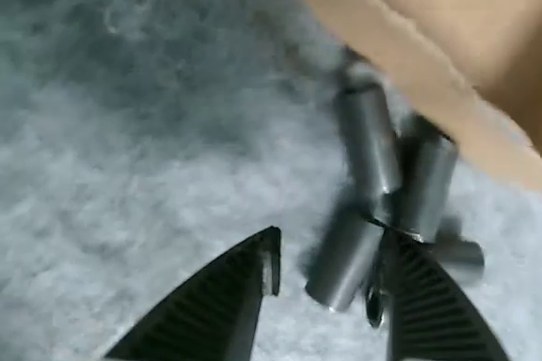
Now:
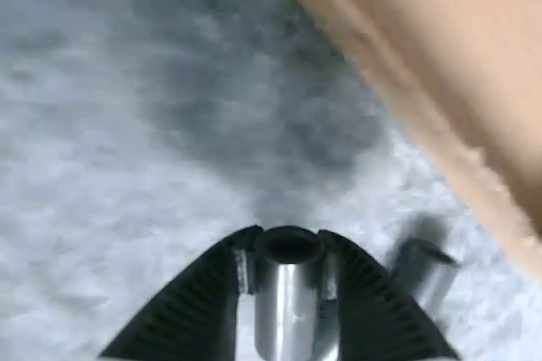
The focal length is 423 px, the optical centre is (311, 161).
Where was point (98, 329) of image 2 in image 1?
[132, 275]
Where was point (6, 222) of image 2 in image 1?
[27, 178]
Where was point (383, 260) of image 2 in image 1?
[388, 166]
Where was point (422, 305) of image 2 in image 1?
[432, 194]
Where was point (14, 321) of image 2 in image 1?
[49, 280]
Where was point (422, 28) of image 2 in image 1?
out of view
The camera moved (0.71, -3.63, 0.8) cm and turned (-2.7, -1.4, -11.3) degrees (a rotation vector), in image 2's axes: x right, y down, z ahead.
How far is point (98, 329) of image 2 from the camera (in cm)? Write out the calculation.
Match in image 1: (132, 275)
Lens distortion: small
With the camera's turn undone = (132, 275) rotated by (2.7, 1.4, 11.3) degrees = (129, 218)
Shift in y = 218 - 329 = -111 px
Pixels from centre = 218 - 161 = 57 px
Depth = (focal length * move down - pixels from centre * move ahead) / shift = (423 * (-3.63) - 57 * 0.8) / (-111) = (-1535.49 - 45.6) / (-111) = -1581.09 / (-111) = 14.2 cm
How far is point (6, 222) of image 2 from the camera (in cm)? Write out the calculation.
Match in image 1: (27, 178)
Lens distortion: small
With the camera's turn undone = (27, 178) rotated by (2.7, 1.4, 11.3) degrees = (45, 104)
Shift in y = 104 - 222 = -118 px
Pixels from centre = 104 - 161 = -57 px
Depth = (focal length * move down - pixels from centre * move ahead) / shift = (423 * (-3.63) - (-57) * 0.8) / (-118) = (-1535.49 - (-45.6)) / (-118) = -1489.89 / (-118) = 12.6 cm
